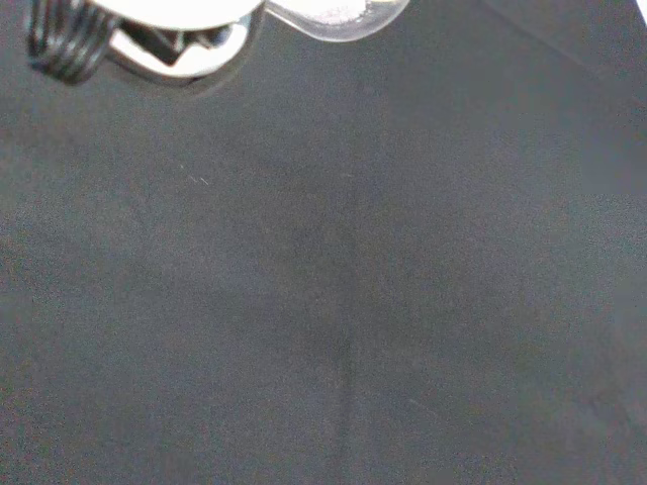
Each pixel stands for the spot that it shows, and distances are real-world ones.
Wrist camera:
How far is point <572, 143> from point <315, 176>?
12.5 in.
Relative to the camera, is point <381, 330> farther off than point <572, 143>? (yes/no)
No.
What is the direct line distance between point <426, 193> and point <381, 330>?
5.0 in.
